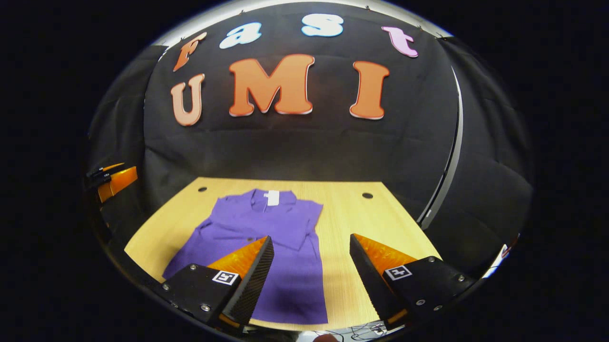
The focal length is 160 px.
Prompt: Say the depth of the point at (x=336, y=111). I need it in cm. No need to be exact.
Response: 56

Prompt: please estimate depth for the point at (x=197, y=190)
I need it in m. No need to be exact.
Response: 0.68

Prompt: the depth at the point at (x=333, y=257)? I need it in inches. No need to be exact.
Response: 14

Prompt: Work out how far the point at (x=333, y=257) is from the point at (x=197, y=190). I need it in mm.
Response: 751

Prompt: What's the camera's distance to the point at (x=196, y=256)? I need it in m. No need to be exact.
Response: 0.29

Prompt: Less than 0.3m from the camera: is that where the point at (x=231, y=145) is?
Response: No

